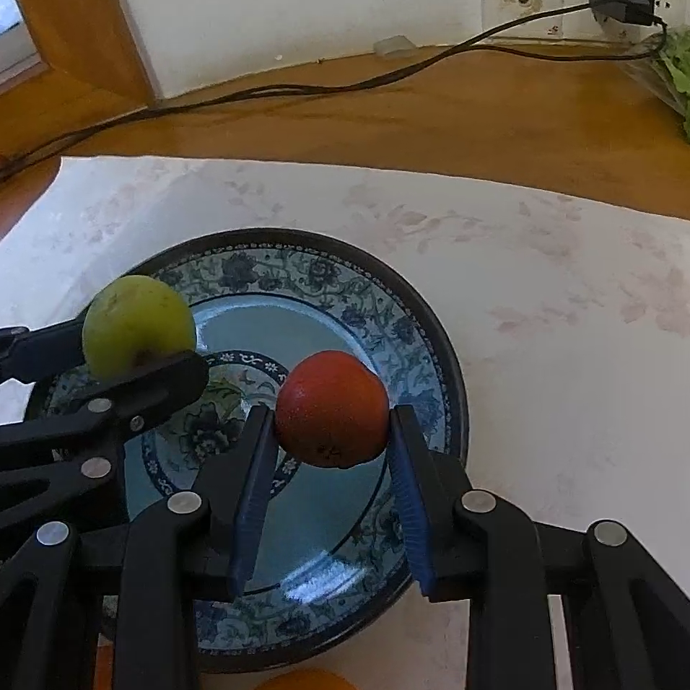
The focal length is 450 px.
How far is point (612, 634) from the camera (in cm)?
4.3
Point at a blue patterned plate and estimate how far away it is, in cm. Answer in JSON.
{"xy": [271, 297], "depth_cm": 18.9}
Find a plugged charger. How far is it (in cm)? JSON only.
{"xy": [623, 0], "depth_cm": 26.0}
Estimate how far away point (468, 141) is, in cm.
26.5
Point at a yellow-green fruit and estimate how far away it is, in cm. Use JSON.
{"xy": [135, 322], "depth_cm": 14.0}
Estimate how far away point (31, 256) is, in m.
0.252
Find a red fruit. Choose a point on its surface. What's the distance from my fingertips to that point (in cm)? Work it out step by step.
Where the fingertips would meet: pixel (340, 430), depth ~ 12.9 cm
Red fruit: pixel (331, 400), depth ~ 11.0 cm
Forward = object depth - fingertip depth = 11.0 - 12.9 = -1.9 cm
Right of the fingertips ~ -0.2 cm
Down from the fingertips ~ -1.3 cm
Distance = sqrt(forward**2 + right**2 + down**2) = sqrt((-1.9)**2 + (-0.2)**2 + (-1.3)**2) = 2.3 cm
